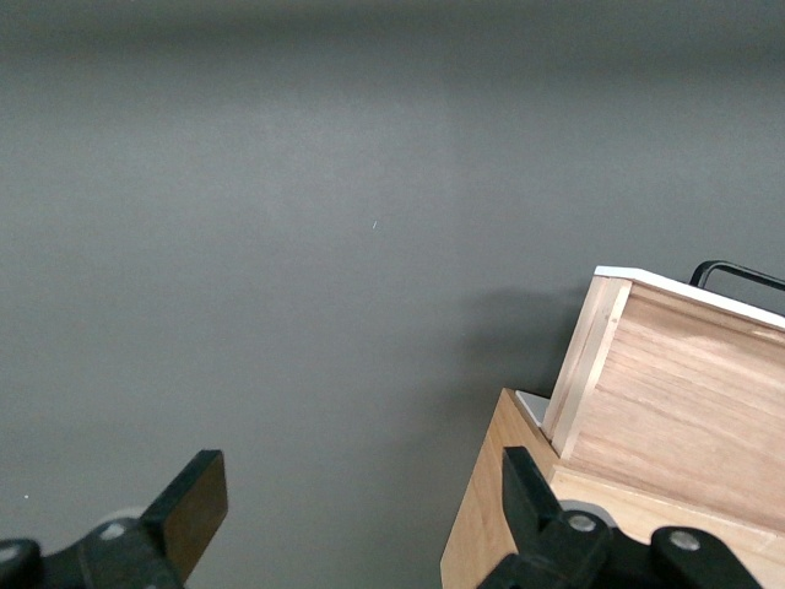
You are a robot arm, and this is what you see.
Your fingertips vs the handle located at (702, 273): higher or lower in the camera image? In the camera image, the fingertips appear lower than the handle located at (702, 273).
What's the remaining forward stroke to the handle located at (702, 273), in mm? Approximately 265 mm.
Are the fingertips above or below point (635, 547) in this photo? In the photo, the fingertips are above point (635, 547).
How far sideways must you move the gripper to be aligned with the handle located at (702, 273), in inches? Maybe 11.2 in right.
